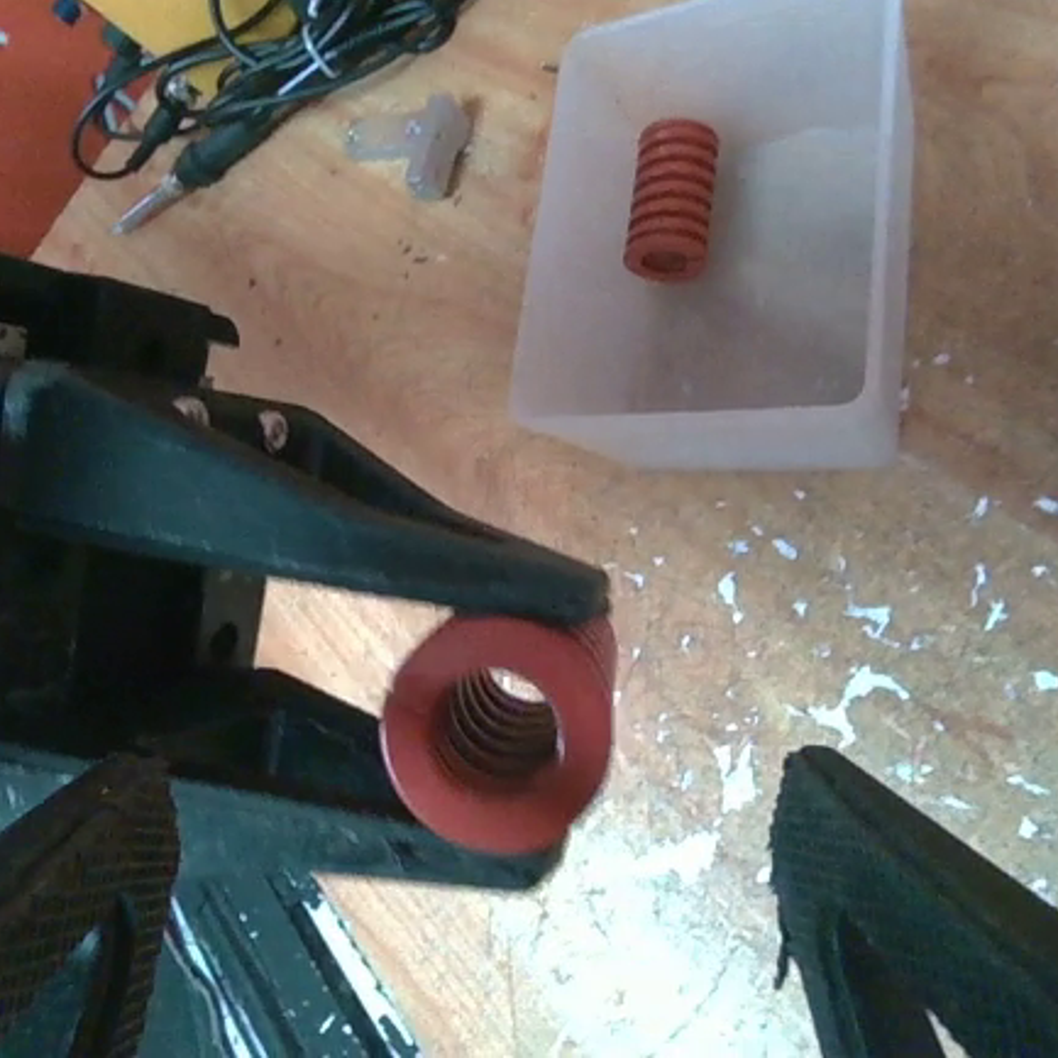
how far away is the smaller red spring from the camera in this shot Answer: approximately 34.0 centimetres
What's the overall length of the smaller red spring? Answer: approximately 6.0 centimetres
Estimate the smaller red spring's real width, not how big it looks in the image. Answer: approximately 2.9 centimetres
